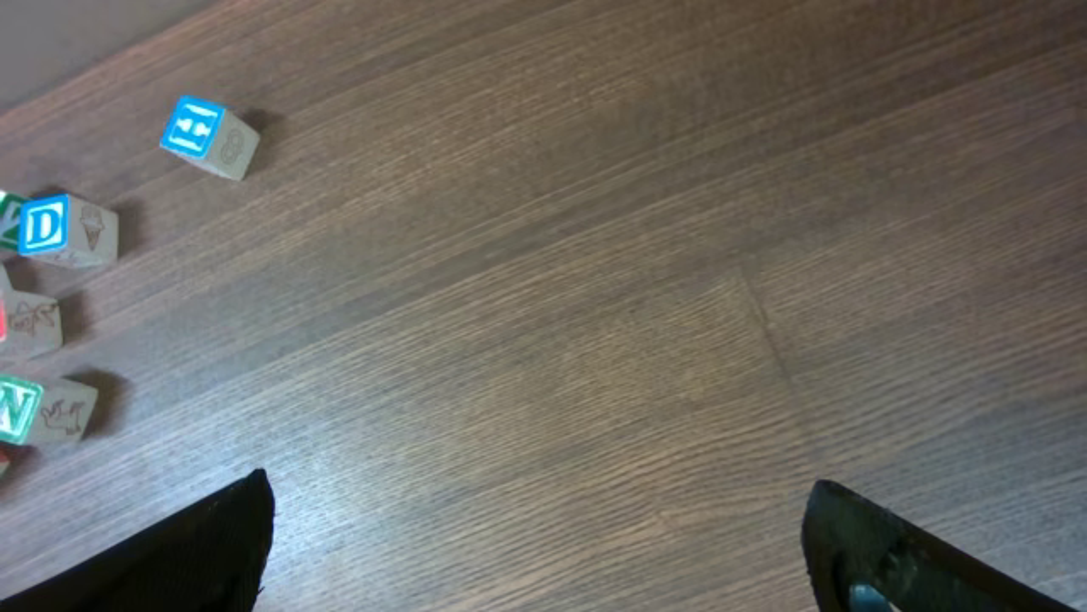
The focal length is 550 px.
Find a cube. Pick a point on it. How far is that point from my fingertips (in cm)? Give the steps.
Where the fingertips would meet: at (537, 506), depth ≈ 9.5 cm
Cube: at (209, 138), depth ≈ 28.6 cm
Forward = object depth − fingertip depth = 28.6 − 9.5 = 19.1 cm
Right of the fingertips ≈ -17.2 cm
Down from the fingertips ≈ -12.1 cm
Straight-line distance = √(forward² + right² + down²) = √(19.1² + (-17.2)² + (-12.1)²) = 28.4 cm
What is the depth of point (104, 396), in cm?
29.9
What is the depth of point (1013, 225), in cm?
24.7
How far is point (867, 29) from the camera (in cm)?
27.6
